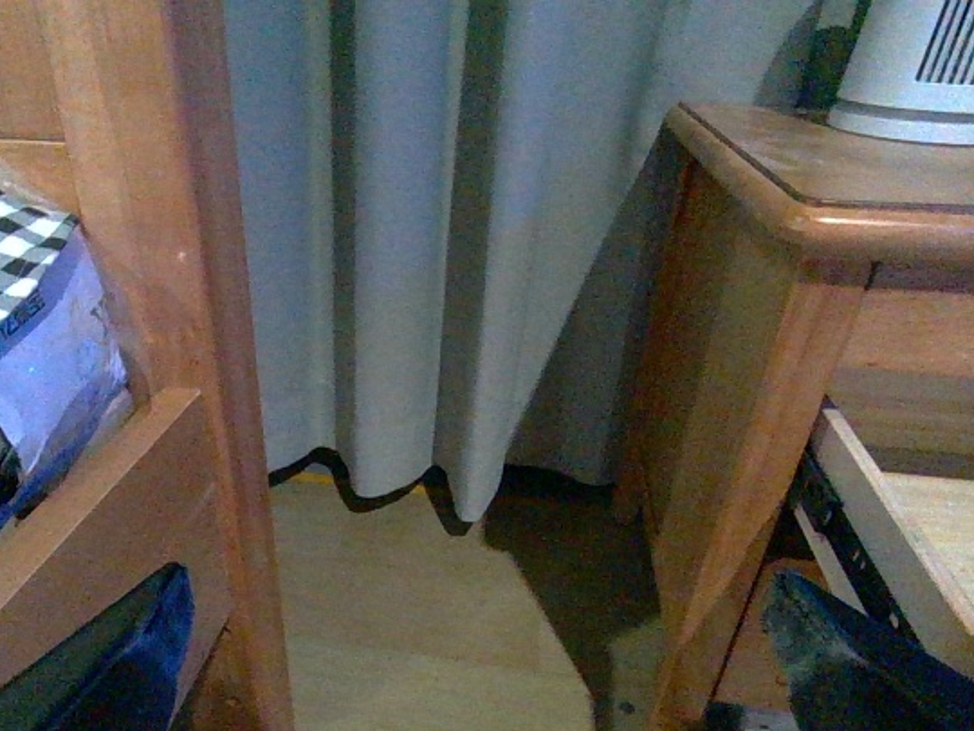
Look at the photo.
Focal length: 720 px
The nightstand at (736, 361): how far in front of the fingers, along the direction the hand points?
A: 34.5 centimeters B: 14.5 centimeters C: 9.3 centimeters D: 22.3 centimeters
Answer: A
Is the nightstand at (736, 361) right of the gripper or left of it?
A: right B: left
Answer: A
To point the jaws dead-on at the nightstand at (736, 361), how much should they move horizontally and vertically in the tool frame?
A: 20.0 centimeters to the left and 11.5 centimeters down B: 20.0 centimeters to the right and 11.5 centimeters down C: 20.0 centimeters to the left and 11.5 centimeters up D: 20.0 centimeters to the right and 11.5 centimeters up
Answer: B
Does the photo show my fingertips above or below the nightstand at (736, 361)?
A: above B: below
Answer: B
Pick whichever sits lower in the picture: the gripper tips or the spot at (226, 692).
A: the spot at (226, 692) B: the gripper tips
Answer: A
